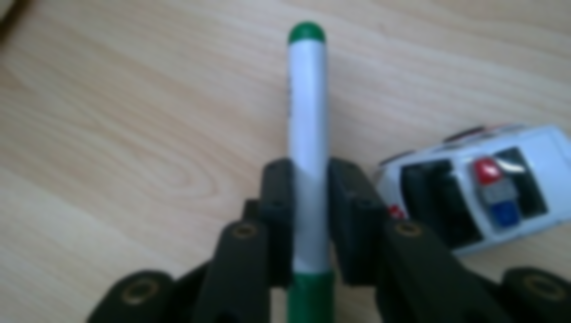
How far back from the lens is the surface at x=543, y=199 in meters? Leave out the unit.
0.084

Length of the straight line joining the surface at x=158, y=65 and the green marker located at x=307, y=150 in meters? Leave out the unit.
0.096

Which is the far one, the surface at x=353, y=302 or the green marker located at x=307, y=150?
surface at x=353, y=302

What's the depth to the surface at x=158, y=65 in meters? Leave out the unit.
0.144

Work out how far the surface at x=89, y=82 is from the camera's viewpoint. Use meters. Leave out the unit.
0.146

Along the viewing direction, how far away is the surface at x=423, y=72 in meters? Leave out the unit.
0.132

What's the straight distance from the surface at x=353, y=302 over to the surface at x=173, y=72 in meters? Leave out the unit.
0.133

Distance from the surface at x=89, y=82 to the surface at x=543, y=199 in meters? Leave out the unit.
0.190

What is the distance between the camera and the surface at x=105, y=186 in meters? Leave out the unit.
0.136

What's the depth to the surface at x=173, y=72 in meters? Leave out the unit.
0.142

